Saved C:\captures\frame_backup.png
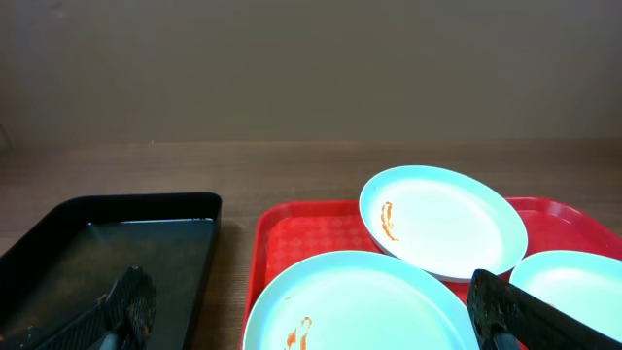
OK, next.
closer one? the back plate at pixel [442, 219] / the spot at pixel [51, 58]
the back plate at pixel [442, 219]

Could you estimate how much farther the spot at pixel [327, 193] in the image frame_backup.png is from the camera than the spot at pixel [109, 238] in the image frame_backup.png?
9.2 cm

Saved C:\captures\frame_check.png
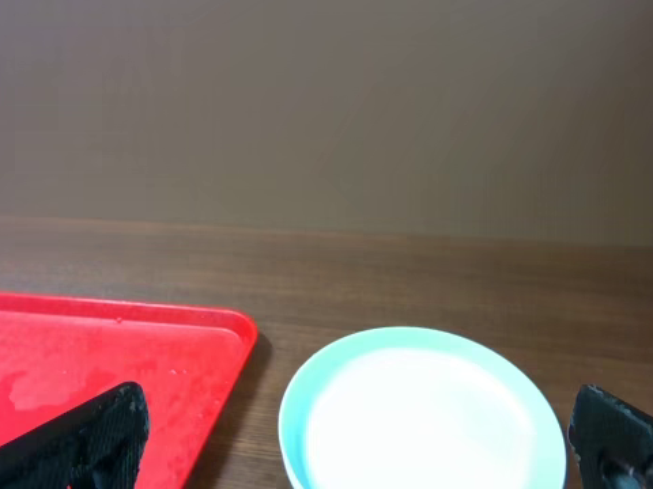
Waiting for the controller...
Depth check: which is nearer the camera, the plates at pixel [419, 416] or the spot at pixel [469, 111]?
the plates at pixel [419, 416]

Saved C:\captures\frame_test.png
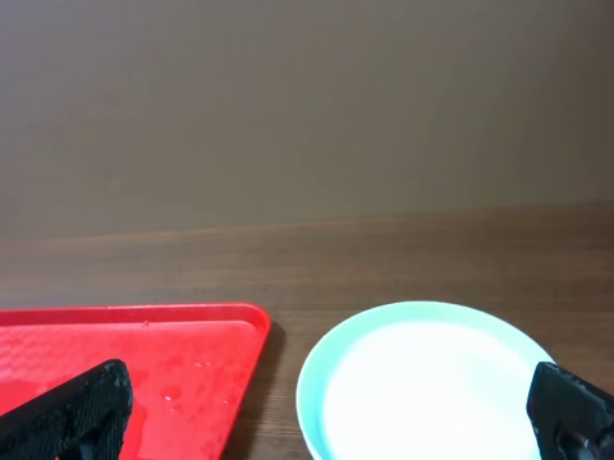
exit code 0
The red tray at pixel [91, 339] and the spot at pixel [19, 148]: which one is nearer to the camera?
the red tray at pixel [91, 339]

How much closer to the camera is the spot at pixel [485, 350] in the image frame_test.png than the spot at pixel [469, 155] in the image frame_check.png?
22.9 cm

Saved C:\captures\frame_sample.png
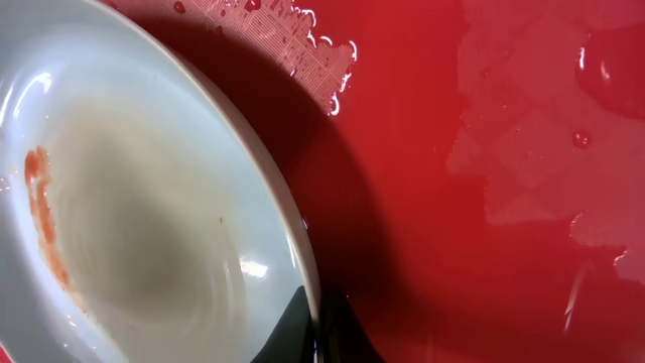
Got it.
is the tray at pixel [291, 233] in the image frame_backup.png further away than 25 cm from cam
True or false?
true

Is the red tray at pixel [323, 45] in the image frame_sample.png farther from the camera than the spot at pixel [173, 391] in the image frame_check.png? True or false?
false

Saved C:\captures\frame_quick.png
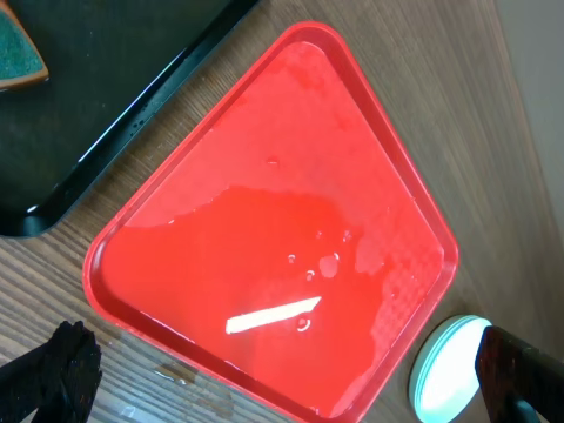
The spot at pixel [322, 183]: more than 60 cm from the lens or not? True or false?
false

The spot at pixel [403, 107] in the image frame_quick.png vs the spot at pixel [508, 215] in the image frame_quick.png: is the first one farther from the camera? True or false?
false

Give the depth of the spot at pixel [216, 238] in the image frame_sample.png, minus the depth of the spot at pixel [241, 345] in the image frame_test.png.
-28.9 cm

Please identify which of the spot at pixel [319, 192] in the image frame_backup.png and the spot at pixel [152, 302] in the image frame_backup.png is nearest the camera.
the spot at pixel [152, 302] in the image frame_backup.png

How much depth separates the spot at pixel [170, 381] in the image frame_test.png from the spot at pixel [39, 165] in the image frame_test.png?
32.2 cm

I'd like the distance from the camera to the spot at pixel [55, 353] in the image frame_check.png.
40.1 cm

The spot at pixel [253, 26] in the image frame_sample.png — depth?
8.2 cm

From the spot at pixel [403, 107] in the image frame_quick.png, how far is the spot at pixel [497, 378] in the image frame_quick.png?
37.6 cm

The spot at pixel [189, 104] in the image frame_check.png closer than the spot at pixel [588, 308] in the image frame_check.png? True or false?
false

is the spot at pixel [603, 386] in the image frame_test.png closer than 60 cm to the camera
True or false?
true

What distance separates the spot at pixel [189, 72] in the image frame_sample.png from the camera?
8.8 cm

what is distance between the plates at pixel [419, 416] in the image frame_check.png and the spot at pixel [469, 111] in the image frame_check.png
37.6 cm

